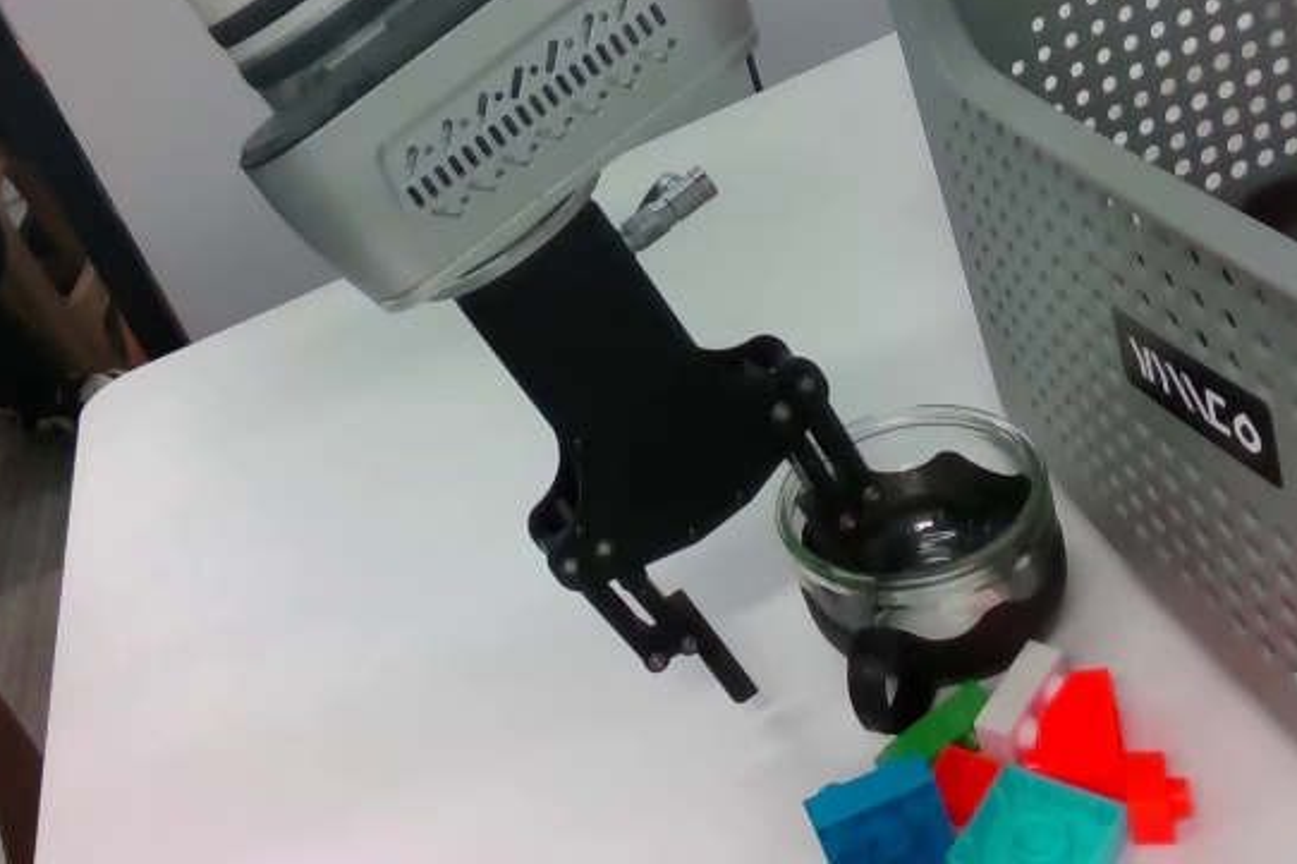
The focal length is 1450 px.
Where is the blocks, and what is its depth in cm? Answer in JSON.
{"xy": [1008, 779], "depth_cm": 36.4}
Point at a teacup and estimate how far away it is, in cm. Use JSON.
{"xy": [924, 542], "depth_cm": 44.0}
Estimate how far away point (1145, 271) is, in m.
0.31
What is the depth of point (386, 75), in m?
0.28
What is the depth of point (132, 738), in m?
0.51
